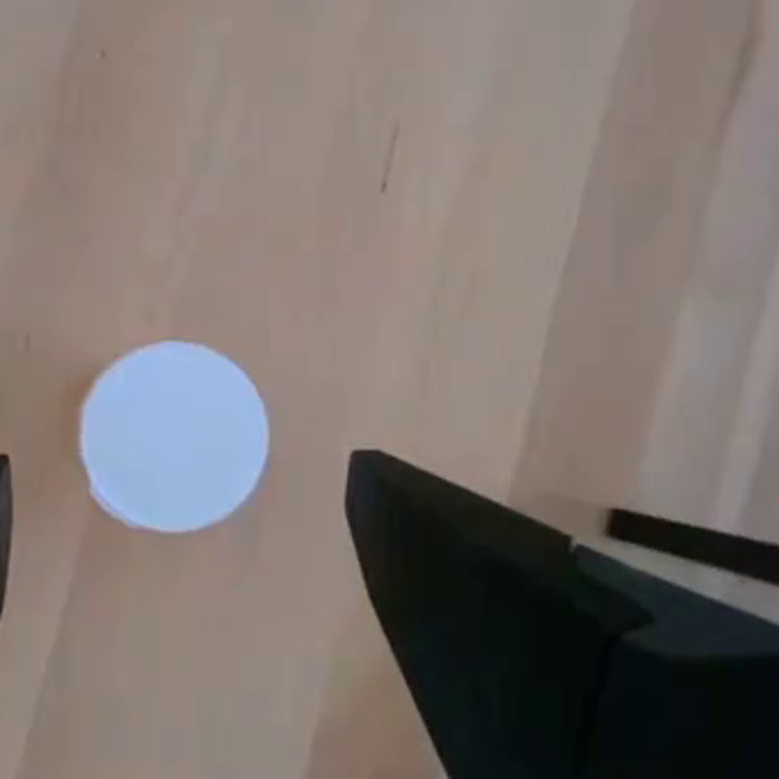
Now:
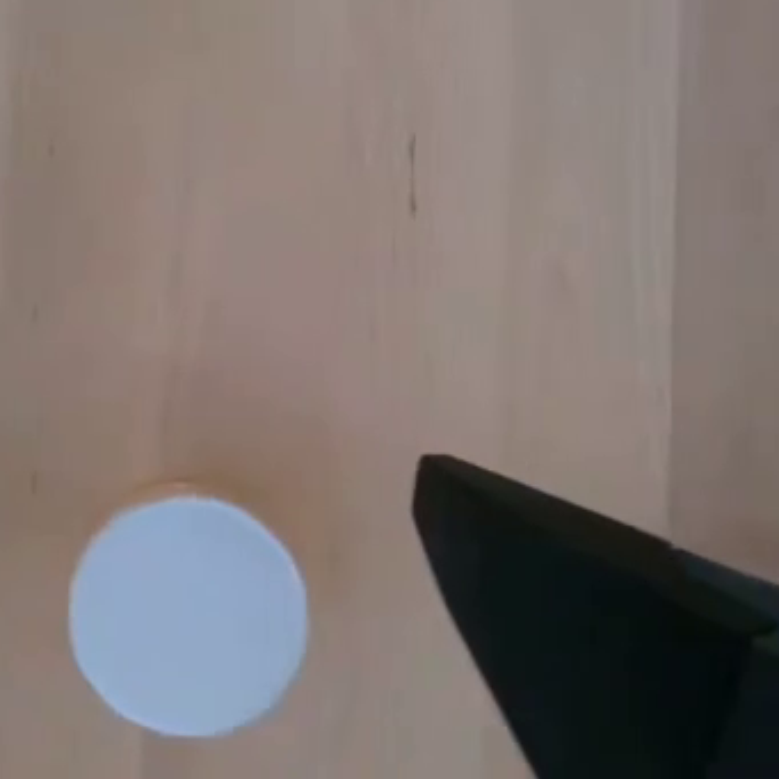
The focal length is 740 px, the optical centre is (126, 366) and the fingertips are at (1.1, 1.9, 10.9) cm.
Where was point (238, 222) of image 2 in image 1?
[242, 165]
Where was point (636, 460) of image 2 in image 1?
[496, 437]
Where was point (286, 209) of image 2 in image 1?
[285, 163]
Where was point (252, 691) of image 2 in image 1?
[214, 501]
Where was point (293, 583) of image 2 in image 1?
[260, 426]
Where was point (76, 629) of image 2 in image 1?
[84, 431]
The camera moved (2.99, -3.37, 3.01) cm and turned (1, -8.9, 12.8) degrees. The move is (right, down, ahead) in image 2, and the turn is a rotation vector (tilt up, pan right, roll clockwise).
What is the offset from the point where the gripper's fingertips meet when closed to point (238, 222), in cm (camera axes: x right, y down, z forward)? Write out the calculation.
Match in image 1: (242, 165)
Lens distortion: small
Corrected for the turn = (242, 165) rotated by (-1, 8.9, -12.8) degrees = (314, 138)
Disparity in y = 138 - 222 = -84 px
Pixels from centre = 138 - 366 = -228 px
Depth = (focal length * move down - pixels from centre * move ahead) / disparity = (740 * (-3.37) - (-228) * 3.01) / (-84) = (-2493.8 - (-686.28)) / (-84) = -1807.52 / (-84) = 21.5 cm
Right of the camera = (x - centre x) * depth / focal length = (238 - 126) * 21.5 / 740 = 3.3 cm
Down from the camera = (y - centre y) * depth / focal length = (222 - 366) * 21.5 / 740 = -4.2 cm
Offset = (right, down, depth) - fingertips = (3.3, -4.2, 21.5) - (1.1, 1.9, 10.9) = (2.2, -6.1, 10.6) cm
Between the fingers? no
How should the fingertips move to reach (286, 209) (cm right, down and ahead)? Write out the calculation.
Match in image 1: (285, 163)
Lens distortion: small
Corrected for the turn = (285, 163) rotated by (-1, 8.9, -12.8) degrees = (358, 124)
Disparity in y = 124 - 209 = -85 px
Pixels from centre = 124 - 366 = -242 px
Depth = (focal length * move down - pixels from centre * move ahead) / disparity = (740 * (-3.37) - (-242) * 3.01) / (-85) = (-2493.8 - (-728.42)) / (-85) = -1765.38 / (-85) = 20.8 cm
Right of the camera = (x - centre x) * depth / focal length = (286 - 126) * 20.8 / 740 = 4.5 cm
Down from the camera = (y - centre y) * depth / focal length = (209 - 366) * 20.8 / 740 = -4.4 cm
Offset = (right, down, depth) - fingertips = (4.5, -4.4, 20.8) - (1.1, 1.9, 10.9) = (3.4, -6.3, 9.9) cm
Between the fingers? no
